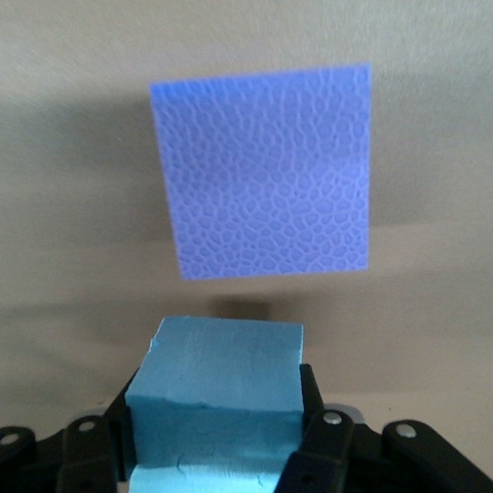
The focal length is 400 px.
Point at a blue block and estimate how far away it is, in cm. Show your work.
Location: (265, 153)
Endpoints: (165, 183), (368, 166)
Apparent span = sqrt((368 - 165)^2 + (183 - 166)^2) = 204 px
Real span: about 6.0 cm
Depth = focal length * real span / apparent span = 400 * 6.0 / 204 = 11.8 cm
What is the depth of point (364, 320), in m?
0.190
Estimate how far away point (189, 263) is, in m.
0.127
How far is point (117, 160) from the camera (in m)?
0.167
